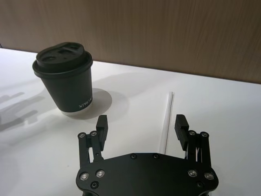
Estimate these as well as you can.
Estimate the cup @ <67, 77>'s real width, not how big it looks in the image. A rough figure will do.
83 mm
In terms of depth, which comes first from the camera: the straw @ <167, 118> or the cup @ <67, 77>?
the cup
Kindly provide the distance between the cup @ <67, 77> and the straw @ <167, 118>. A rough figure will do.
181 mm
